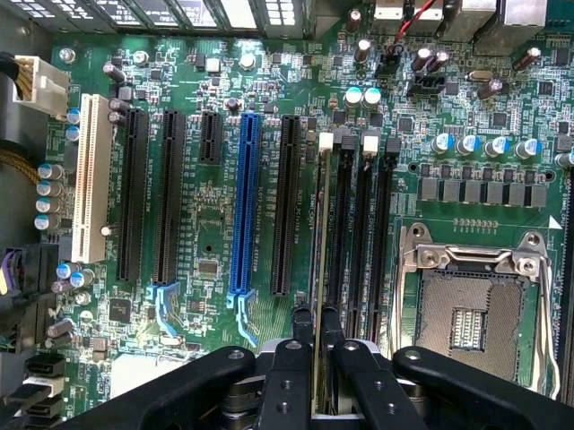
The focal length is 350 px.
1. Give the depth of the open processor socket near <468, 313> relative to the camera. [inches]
6.8
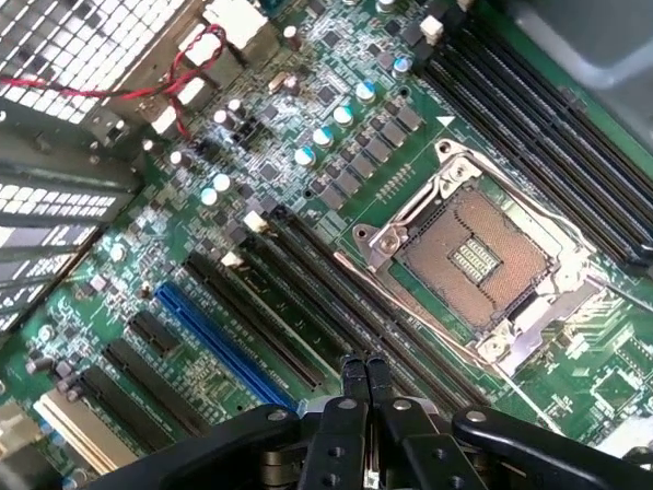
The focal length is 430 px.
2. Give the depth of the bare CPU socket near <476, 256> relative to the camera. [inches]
7.9
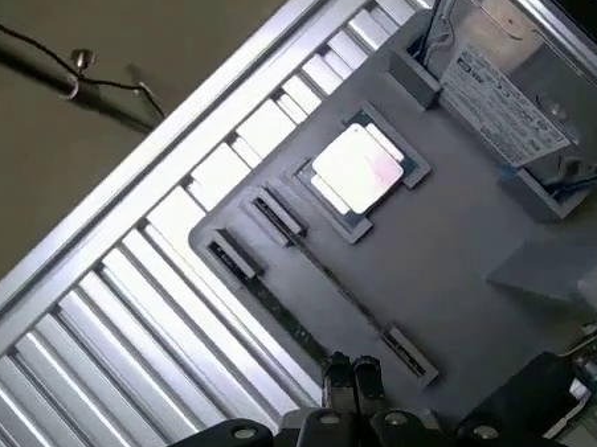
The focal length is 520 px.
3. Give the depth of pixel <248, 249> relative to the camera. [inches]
12.6
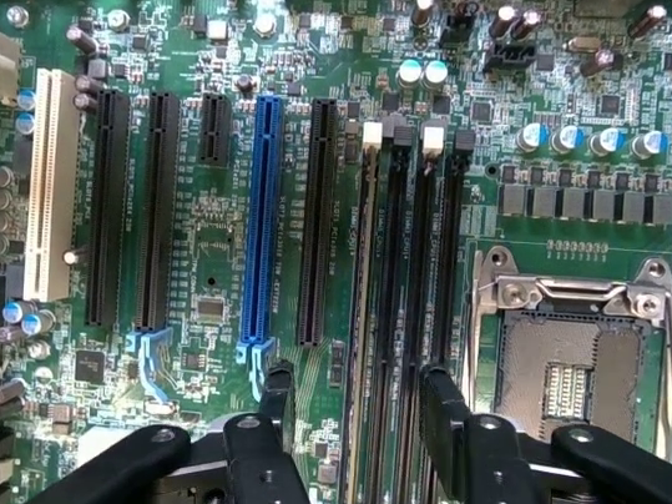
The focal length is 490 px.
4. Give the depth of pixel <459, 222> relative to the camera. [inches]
7.1
